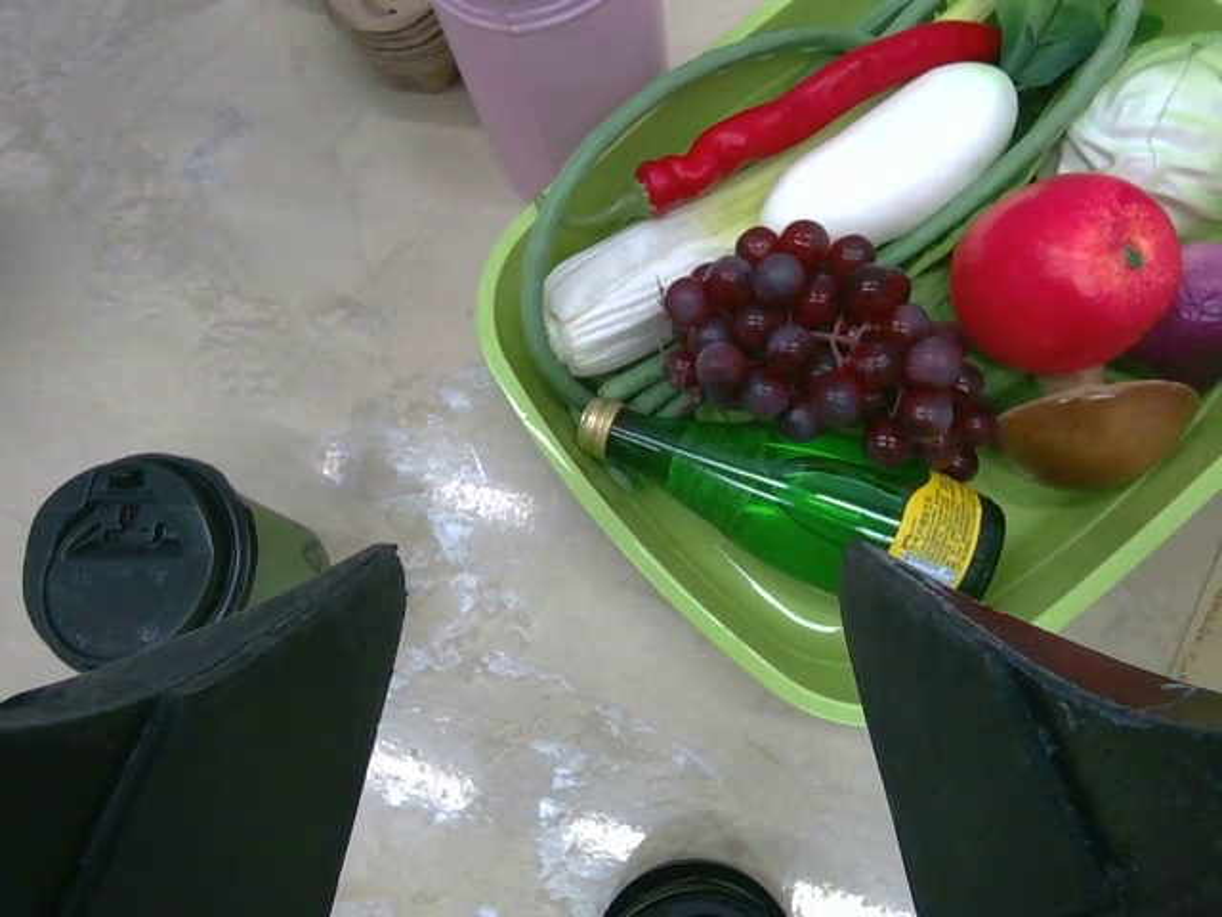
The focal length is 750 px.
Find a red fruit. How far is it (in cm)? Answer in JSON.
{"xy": [1066, 268], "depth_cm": 27.4}
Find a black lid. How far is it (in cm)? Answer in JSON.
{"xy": [142, 545], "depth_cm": 28.5}
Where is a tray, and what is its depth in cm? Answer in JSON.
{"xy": [1075, 543], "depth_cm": 31.9}
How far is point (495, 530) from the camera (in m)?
0.391
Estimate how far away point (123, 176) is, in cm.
46.9
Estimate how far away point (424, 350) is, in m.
0.419
